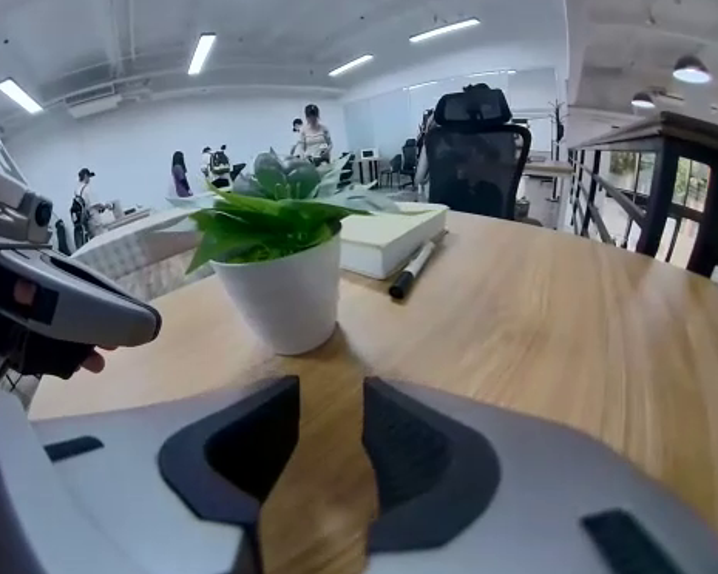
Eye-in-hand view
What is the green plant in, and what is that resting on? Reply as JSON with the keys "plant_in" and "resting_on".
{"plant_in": "white pot", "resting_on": "wooden table"}
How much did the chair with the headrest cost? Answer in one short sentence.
I can't tell the chair's price from a photo.
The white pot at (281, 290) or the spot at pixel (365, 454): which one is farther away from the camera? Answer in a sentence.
Checking the white pot at (281, 290) against the spot at pixel (365, 454), the farther from the camera turns out to be the white pot at (281, 290).
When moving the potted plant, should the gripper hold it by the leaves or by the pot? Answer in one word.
Pot
